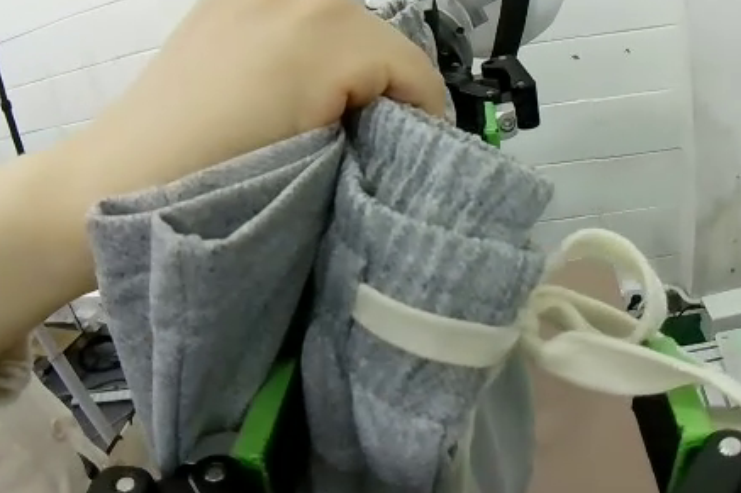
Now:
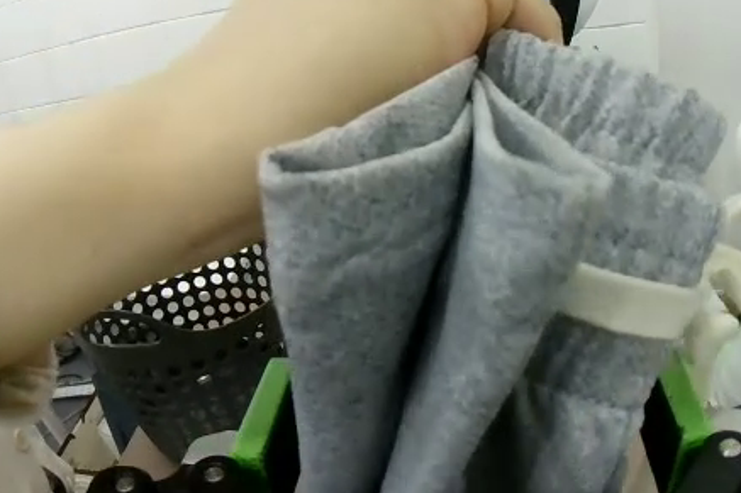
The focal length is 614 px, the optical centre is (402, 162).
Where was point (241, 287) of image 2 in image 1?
hidden
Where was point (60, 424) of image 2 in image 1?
[107, 427]
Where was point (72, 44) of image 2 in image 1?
[115, 61]
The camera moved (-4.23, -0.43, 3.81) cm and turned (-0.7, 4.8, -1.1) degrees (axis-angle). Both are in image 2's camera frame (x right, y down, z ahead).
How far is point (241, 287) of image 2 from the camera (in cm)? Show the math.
In image 1: hidden, so can't triangulate
Depth ~ 70.8 cm
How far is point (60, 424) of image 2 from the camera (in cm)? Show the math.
In image 1: (107, 427)
Lens distortion: too large to triangulate
Depth ~ 173.1 cm
